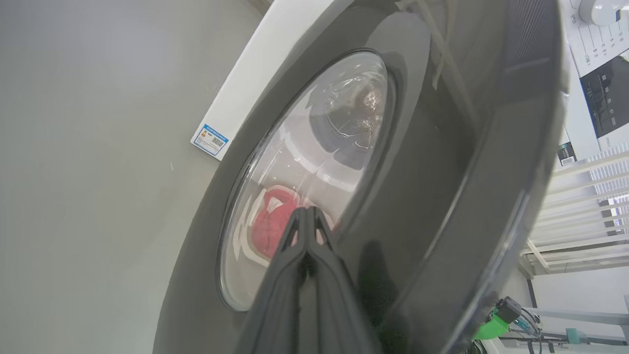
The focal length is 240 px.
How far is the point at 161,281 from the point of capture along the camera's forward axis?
581 mm

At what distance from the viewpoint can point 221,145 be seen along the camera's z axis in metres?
0.605
